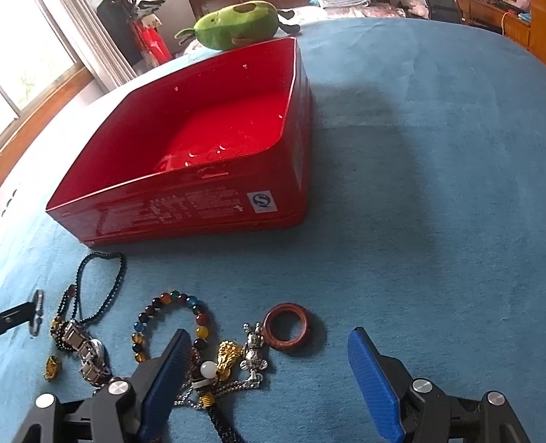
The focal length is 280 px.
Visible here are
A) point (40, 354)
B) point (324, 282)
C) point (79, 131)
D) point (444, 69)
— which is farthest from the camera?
point (79, 131)

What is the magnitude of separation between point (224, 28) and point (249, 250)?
0.520m

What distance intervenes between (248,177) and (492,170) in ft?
0.665

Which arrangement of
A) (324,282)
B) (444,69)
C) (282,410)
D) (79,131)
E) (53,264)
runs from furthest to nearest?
(79,131)
(444,69)
(53,264)
(324,282)
(282,410)

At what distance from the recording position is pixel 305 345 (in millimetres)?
144

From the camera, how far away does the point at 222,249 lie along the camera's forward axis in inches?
7.87

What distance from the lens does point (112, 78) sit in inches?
62.99

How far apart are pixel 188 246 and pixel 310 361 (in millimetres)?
128

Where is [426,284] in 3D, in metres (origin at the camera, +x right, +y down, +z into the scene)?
(0.093, 0.035, 0.145)

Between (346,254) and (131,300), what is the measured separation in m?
0.168

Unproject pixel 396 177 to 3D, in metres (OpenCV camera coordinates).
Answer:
(0.095, -0.036, 0.197)

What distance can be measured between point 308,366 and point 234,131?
9.74 inches

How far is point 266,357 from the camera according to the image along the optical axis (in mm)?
145

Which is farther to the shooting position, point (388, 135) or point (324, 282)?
point (388, 135)

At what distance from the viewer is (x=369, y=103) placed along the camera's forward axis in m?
0.264

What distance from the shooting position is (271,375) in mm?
138

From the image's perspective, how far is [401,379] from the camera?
0.067m

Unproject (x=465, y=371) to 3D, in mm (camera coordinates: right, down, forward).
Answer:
(108, 77, 108)

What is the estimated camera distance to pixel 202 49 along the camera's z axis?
2.019 feet

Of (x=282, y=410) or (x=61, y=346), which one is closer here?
(x=282, y=410)

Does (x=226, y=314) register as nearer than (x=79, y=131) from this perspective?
Yes

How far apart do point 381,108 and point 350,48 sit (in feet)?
0.683

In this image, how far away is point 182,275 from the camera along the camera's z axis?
196 millimetres
